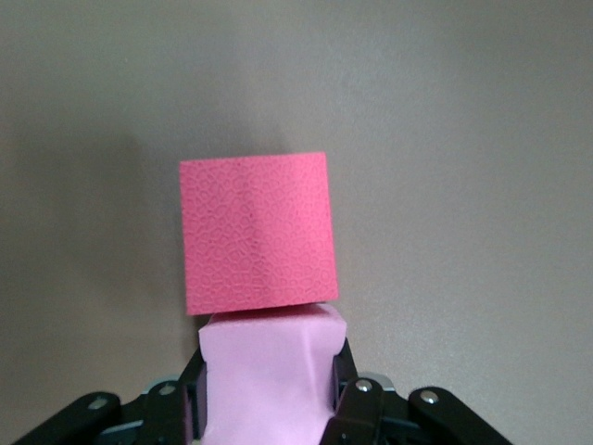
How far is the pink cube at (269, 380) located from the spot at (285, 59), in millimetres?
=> Just about 174 millimetres.
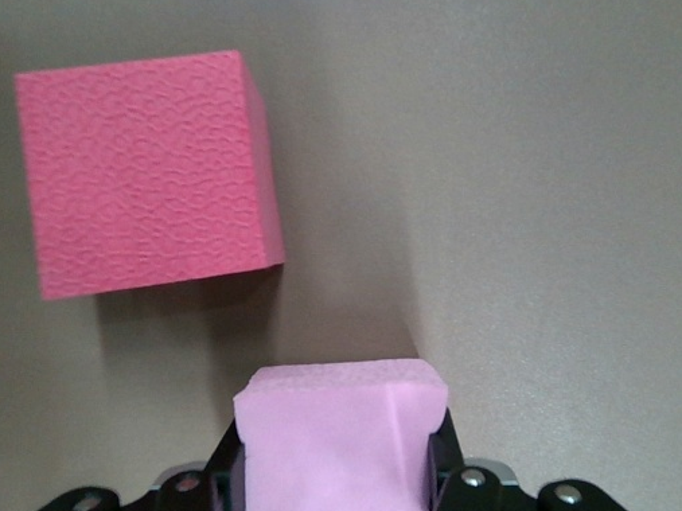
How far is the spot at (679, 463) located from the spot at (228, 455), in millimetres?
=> Just about 171 millimetres.
